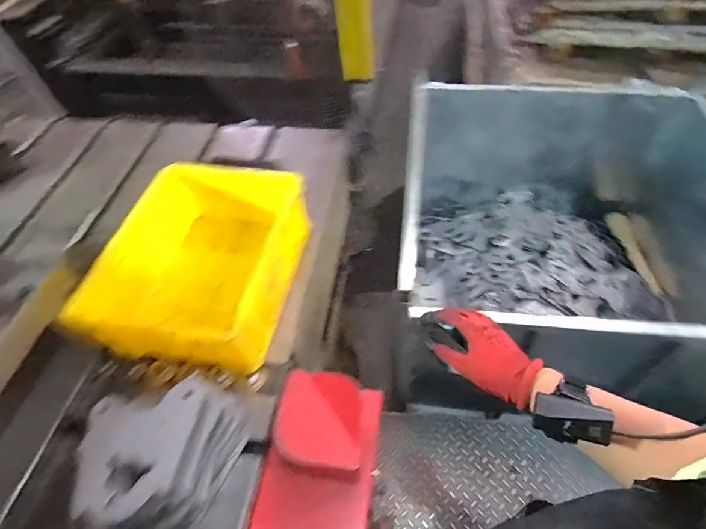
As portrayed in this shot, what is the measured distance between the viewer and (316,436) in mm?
546

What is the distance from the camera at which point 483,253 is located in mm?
1836

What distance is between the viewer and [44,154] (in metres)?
1.324

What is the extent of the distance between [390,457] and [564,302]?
96.9 centimetres

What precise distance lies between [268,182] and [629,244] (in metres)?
2.400

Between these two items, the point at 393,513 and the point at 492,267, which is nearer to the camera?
the point at 393,513

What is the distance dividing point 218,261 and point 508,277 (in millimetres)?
1298

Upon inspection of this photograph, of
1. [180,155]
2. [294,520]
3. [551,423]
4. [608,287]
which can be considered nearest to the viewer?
[551,423]

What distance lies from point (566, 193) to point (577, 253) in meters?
0.626

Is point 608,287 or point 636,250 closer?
point 608,287

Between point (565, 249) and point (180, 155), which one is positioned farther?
point (565, 249)

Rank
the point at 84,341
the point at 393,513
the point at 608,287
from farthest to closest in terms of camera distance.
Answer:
the point at 608,287 → the point at 393,513 → the point at 84,341

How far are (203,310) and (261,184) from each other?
0.842 ft

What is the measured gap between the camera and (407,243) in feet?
3.697

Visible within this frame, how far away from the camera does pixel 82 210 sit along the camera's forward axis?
0.949 m

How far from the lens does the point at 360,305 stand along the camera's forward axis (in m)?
1.884

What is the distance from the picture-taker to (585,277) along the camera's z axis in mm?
1793

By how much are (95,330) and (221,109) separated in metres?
1.689

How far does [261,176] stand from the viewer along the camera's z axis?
792 mm

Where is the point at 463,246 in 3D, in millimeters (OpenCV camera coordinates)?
(528, -84, 1909)

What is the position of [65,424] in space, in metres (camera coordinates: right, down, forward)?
(-0.423, 0.237, 0.642)

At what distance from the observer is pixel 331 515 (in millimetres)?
585

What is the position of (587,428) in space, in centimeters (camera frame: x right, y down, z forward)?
(22.5, 15.7, 37.5)
